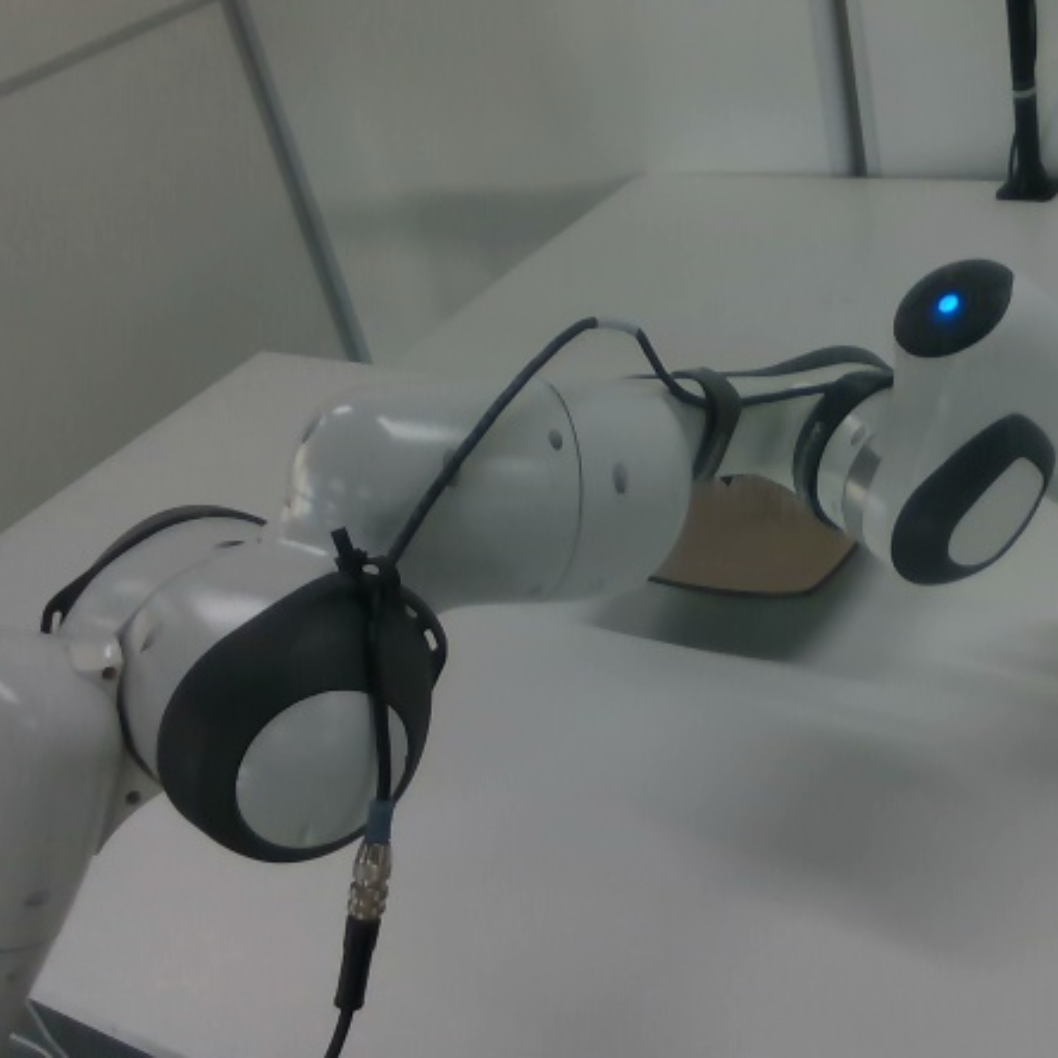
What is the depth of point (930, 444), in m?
0.787
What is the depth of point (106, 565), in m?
0.655
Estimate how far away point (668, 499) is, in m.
0.676
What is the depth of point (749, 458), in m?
0.858
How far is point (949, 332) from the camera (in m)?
0.772
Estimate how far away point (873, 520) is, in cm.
80.9
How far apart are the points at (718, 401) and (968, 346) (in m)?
0.146
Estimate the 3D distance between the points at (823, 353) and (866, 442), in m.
0.089
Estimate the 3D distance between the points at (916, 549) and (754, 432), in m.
0.122
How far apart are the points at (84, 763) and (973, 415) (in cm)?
46.6
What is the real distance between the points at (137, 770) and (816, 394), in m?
0.430
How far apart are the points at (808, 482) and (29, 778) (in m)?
0.453
